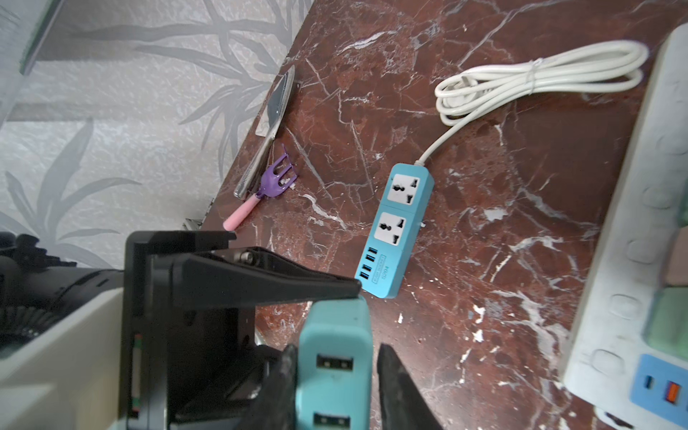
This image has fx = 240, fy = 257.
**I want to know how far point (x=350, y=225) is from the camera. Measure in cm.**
Its depth is about 37.5 cm.

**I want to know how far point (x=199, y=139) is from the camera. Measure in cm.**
Its depth is about 61.5 cm.

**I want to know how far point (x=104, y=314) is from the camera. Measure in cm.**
Its depth is about 10.5 cm.

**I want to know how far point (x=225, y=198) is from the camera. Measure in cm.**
Its depth is about 59.1 cm.

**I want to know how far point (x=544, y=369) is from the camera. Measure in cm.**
Its depth is about 22.2 cm.

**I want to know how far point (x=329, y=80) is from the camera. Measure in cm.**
Its depth is about 48.0 cm.

